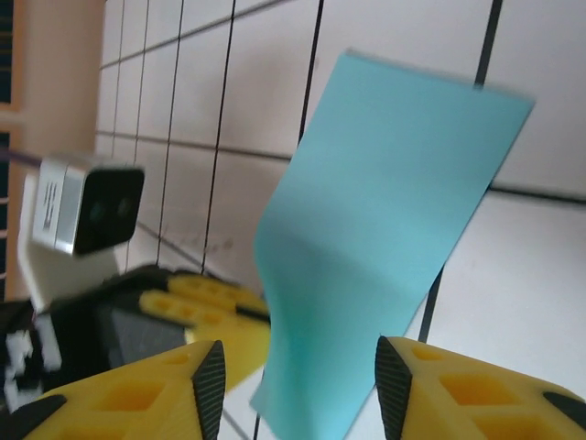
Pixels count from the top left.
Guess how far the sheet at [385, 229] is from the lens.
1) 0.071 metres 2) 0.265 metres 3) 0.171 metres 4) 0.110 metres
3
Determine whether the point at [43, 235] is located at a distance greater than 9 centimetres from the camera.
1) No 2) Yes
2
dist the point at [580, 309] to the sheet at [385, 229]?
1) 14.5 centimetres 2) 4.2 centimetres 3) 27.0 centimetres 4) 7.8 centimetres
4
